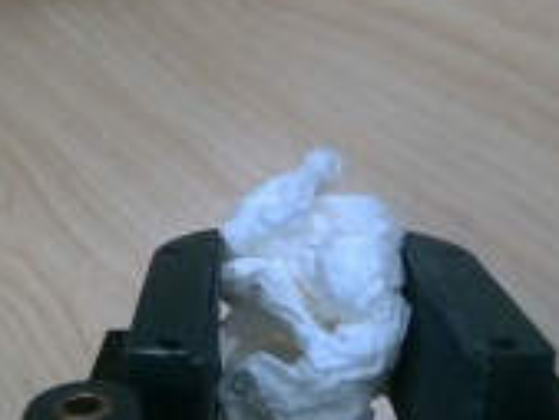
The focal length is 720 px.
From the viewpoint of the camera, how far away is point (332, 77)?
0.642 feet

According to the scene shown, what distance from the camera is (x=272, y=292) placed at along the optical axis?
9.5 centimetres

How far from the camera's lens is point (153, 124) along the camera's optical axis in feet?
0.633

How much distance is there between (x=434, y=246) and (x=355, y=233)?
0.011 metres

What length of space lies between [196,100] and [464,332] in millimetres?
133

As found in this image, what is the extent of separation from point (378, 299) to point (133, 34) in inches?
5.62

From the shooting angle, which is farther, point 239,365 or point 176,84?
point 176,84

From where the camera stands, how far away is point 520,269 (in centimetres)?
16.5

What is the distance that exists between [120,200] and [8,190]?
3.1 centimetres

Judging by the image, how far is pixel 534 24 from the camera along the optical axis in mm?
199

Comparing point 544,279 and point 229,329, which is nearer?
point 229,329

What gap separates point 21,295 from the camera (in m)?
0.172

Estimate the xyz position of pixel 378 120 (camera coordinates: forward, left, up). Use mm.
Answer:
(188, -25, 23)

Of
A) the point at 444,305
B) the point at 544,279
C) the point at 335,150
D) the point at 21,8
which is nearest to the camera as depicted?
the point at 444,305

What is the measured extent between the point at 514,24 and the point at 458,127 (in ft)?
0.123

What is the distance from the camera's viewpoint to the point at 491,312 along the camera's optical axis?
81 mm

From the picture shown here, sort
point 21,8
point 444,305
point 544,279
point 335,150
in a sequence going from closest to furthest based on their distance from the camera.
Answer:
point 444,305 < point 544,279 < point 335,150 < point 21,8

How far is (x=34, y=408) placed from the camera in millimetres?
67

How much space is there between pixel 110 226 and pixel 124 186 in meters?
0.012

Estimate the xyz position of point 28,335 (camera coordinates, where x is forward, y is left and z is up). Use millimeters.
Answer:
(166, 60, -30)

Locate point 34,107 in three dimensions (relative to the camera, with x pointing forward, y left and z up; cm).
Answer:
(19.9, 6.9, 2.9)

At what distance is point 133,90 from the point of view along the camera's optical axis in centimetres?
19.9

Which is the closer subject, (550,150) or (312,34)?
(550,150)
